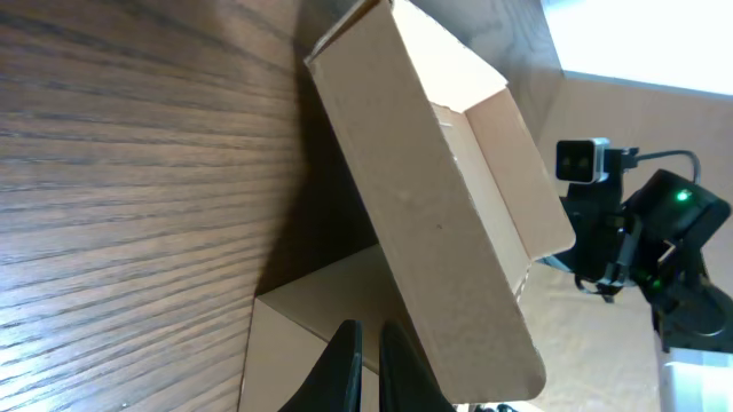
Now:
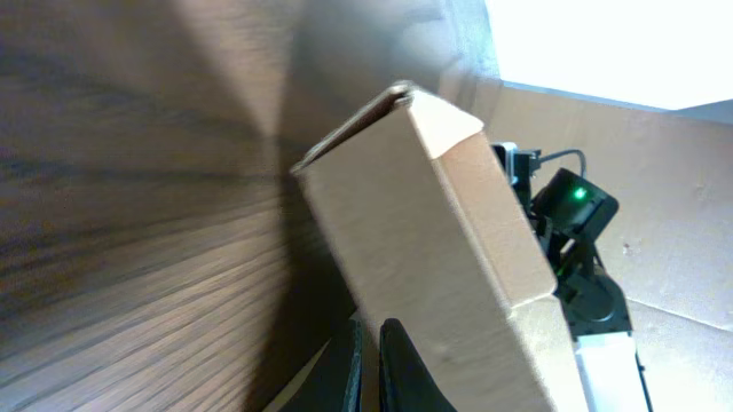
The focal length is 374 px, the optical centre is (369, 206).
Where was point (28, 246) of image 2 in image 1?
[117, 50]
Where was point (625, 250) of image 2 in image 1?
hidden
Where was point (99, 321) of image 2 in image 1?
[156, 126]
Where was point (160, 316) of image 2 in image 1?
[197, 146]
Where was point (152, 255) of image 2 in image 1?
[193, 95]
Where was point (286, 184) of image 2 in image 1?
[302, 84]
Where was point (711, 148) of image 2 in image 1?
out of view
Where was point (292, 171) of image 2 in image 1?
[308, 74]
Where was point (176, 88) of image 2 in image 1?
out of view
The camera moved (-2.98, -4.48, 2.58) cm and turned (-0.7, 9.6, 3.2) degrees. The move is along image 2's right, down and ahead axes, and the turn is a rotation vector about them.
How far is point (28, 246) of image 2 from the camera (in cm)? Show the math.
Match in image 1: (117, 50)
Lens distortion: small
Corrected for the turn = (117, 50) rotated by (0.7, -9.6, -3.2) degrees = (1, 40)
Disparity in y = 40 - 246 = -206 px
Pixels from centre = 40 - 206 = -166 px
Depth = (focal length · move down - pixels from centre · move ahead) / disparity = (374 · (-4.48) - (-166) · 2.58) / (-206) = (-1675.52 - (-428.28)) / (-206) = -1247.24 / (-206) = 6.1 cm
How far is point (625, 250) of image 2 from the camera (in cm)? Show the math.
Match in image 1: hidden, so can't triangulate
Depth by eye ≈ 80.0 cm
